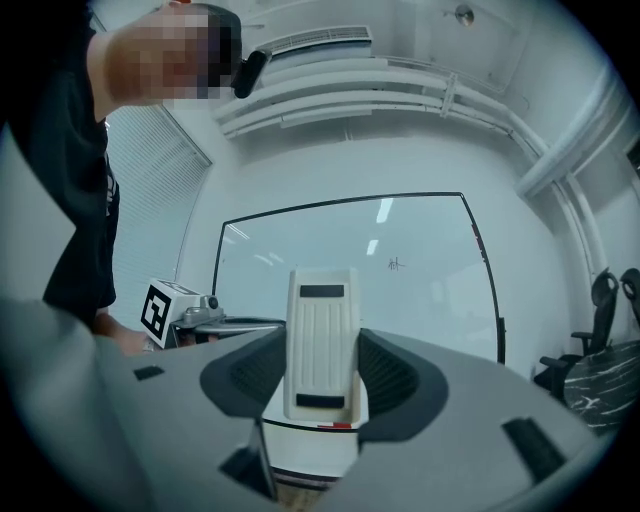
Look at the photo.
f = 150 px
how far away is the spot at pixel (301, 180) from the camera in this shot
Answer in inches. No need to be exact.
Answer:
43 in.
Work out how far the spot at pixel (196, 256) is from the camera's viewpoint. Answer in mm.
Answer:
844 mm.
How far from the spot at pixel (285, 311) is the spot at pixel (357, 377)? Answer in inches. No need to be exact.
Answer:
19 in.
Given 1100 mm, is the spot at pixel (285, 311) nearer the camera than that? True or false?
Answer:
True.
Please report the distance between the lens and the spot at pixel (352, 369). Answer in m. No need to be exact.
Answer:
0.08 m.
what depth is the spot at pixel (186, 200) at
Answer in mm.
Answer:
793 mm.
